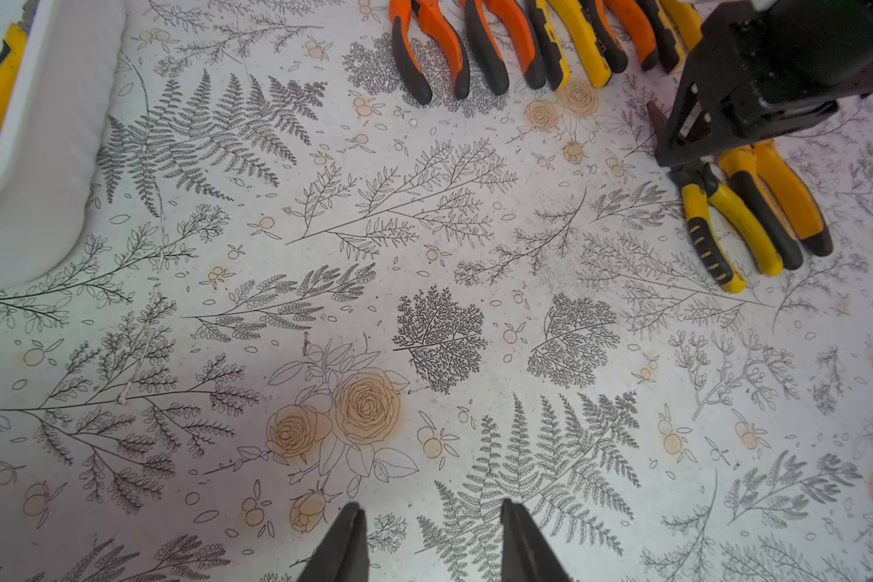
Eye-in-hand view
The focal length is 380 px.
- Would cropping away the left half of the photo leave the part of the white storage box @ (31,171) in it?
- no
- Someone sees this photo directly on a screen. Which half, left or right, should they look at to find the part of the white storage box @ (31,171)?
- left
